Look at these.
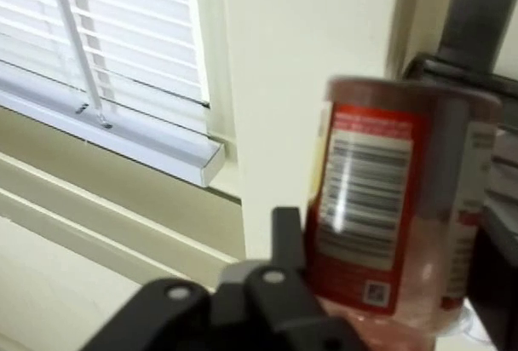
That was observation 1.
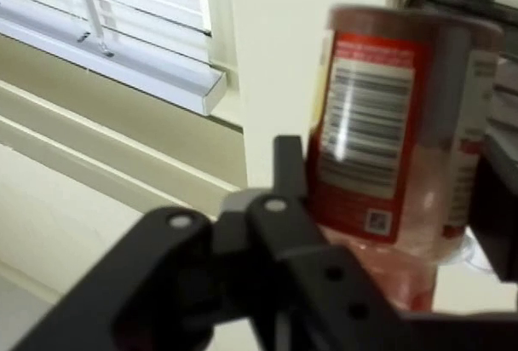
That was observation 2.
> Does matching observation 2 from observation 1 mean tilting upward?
no
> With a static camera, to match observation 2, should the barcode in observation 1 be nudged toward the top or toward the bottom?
toward the top
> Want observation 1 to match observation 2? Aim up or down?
down
